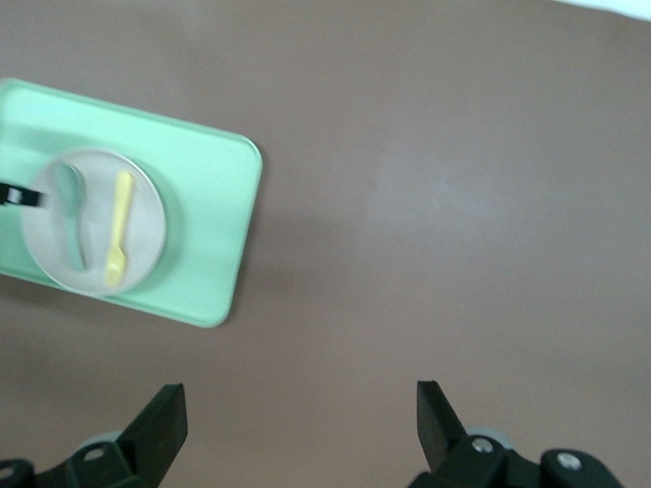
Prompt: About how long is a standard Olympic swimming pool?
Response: An Olympic swimming pool is 50 metres long.

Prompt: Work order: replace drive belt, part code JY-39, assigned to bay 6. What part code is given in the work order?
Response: The part code is JY-39.

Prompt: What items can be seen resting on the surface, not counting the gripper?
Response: A tray, a plate and utensils

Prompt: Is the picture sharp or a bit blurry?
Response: A bit blurry

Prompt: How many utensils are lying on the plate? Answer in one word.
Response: Two

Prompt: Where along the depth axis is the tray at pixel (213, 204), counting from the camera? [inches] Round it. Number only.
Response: 21

